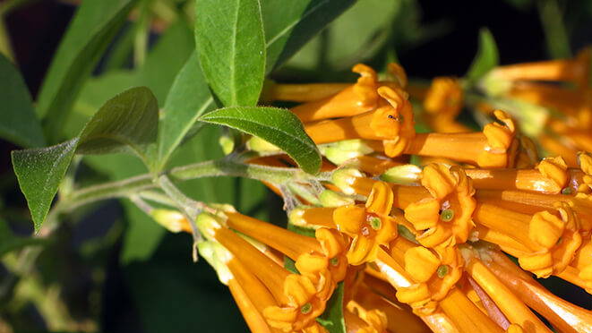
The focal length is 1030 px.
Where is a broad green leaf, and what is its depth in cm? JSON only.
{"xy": [93, 140], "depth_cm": 21.2}
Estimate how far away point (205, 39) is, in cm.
20.9
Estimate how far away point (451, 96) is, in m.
0.300
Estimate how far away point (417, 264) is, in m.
0.197
